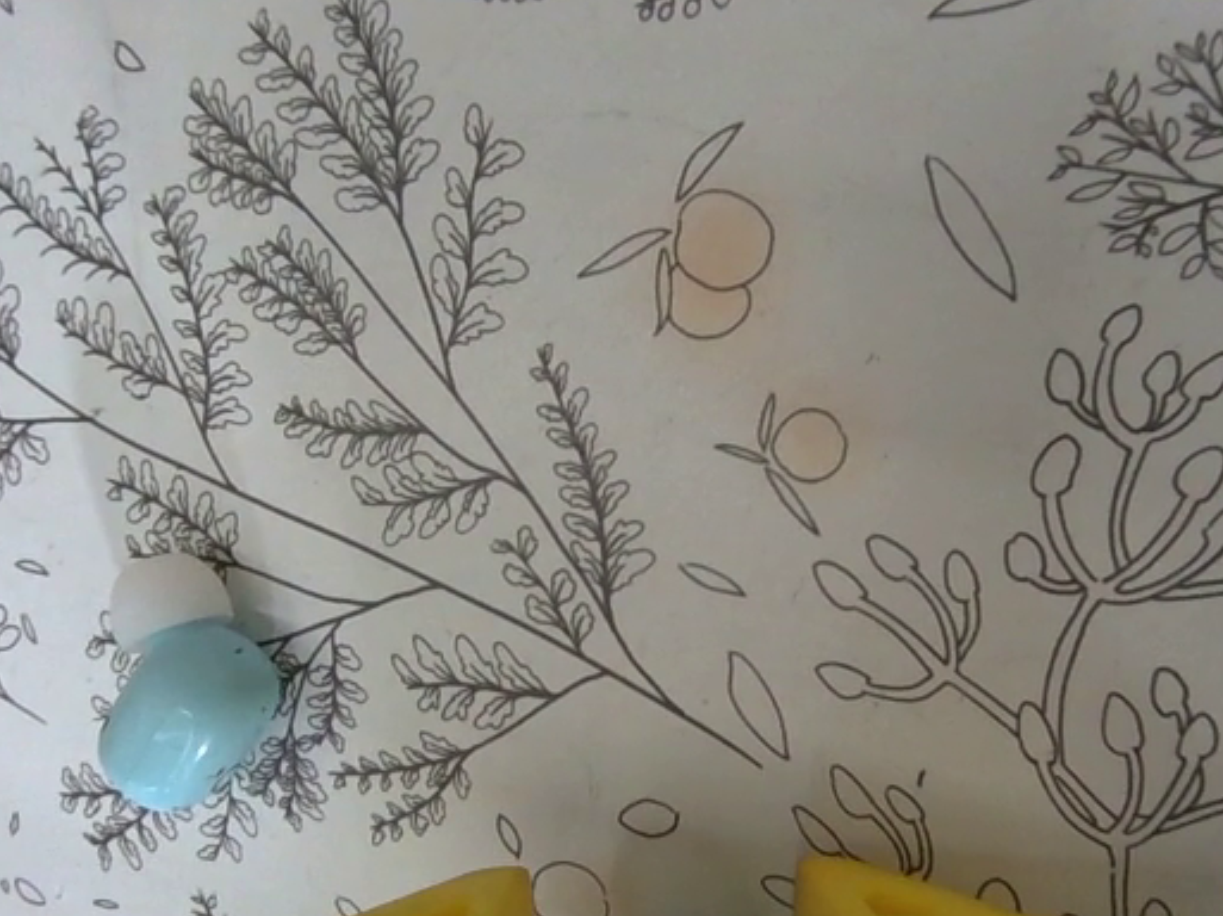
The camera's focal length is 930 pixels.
End to end, the tiny pale blue-white plastic earbud located at (194, 712) spans about 1.0 inches.
